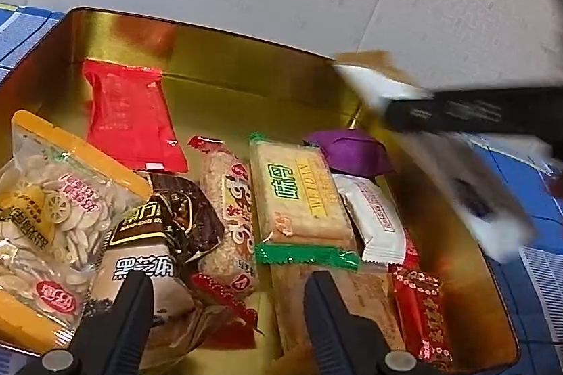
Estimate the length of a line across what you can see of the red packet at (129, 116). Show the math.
True size: about 5.3 cm
Opposite edges: (89, 119), (169, 114)
Size in pixels = sqrt((169 - 89)^2 + (119 - 114)^2) = 80 px
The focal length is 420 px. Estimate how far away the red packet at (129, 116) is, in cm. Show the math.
Distance from the camera = focal length * true size / size in pixels = 420 * 5.3 / 80 = 27.8 cm
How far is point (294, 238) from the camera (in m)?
0.21
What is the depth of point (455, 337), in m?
0.20
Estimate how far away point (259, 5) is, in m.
0.42
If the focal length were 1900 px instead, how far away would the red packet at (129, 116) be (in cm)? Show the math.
Distance from the camera = focal length * true size / size in pixels = 1900 * 5.3 / 80 = 125.9 cm
